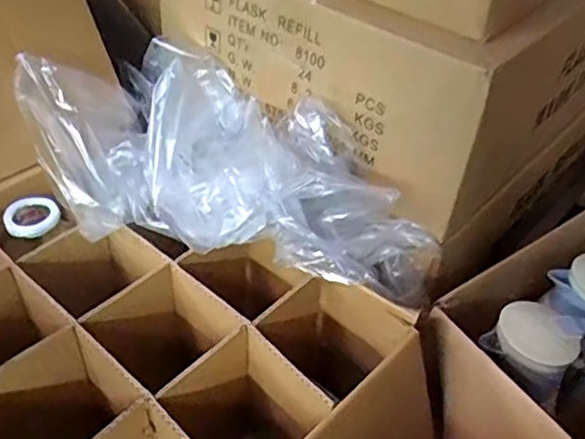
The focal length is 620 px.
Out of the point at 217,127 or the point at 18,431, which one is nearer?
the point at 18,431

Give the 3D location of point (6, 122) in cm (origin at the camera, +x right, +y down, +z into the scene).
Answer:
(-33.2, -11.2, 72.3)

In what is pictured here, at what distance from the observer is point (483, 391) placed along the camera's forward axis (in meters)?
0.623

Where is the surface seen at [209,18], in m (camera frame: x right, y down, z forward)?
(-0.099, -0.239, 0.745)

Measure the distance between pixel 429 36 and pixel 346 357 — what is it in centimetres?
35.4

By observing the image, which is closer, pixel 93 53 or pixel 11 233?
pixel 11 233

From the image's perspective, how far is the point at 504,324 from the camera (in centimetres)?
66.9

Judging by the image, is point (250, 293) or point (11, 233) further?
point (250, 293)

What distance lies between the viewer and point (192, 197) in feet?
1.916

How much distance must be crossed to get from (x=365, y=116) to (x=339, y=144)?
52 millimetres

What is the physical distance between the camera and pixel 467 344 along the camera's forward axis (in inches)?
24.77

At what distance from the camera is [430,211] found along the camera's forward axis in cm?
68.9

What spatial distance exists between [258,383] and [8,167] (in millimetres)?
381

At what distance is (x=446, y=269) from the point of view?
1.083 metres

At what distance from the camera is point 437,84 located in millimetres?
587

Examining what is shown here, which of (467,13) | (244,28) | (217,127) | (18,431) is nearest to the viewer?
(467,13)

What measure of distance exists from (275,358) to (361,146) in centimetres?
25.7

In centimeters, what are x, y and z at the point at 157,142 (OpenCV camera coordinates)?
(-11.4, -6.5, 52.7)

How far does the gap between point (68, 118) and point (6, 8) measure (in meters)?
0.185

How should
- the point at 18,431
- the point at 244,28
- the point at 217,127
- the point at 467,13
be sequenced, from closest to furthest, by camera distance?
the point at 467,13
the point at 18,431
the point at 244,28
the point at 217,127

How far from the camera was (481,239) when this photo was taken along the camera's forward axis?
1026 millimetres

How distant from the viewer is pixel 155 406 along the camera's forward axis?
510mm
